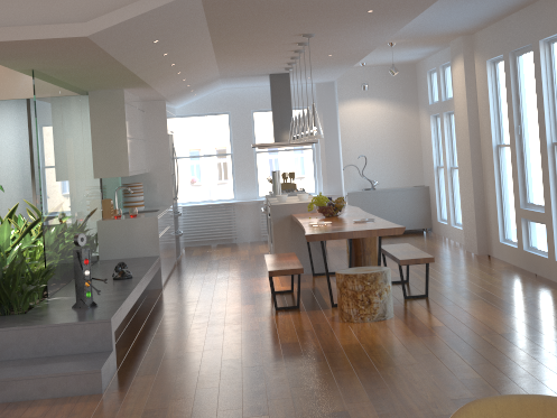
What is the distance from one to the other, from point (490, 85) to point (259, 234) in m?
6.08

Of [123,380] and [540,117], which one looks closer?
[123,380]

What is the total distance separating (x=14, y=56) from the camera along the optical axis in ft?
24.0

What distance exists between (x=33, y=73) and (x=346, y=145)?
8.23 m

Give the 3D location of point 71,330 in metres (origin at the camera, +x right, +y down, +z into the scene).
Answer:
(-1.42, 0.82, 7.02)

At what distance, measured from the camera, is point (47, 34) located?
6405 millimetres

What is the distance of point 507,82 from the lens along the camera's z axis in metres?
10.6

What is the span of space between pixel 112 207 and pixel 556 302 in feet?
18.5

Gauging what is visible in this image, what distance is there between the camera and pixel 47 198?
28.2 feet

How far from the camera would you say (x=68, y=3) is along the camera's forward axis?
21.4 feet

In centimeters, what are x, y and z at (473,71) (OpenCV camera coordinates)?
(240, -169, 1201)

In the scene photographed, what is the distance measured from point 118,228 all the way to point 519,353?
5.88 metres

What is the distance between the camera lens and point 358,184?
15960 millimetres

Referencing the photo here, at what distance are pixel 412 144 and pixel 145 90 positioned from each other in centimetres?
571

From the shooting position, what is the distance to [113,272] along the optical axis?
9276 mm

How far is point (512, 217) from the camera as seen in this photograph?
1116 cm

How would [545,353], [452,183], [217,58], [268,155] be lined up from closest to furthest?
[545,353] < [217,58] < [452,183] < [268,155]

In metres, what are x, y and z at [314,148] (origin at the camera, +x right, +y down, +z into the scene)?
(0.60, -1.01, 16.52)

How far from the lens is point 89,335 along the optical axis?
7.03 meters

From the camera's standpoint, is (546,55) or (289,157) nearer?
(546,55)

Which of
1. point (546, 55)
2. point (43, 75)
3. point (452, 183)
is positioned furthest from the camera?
point (452, 183)

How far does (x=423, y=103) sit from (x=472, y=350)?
920 centimetres

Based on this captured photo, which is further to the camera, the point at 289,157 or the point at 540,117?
the point at 289,157
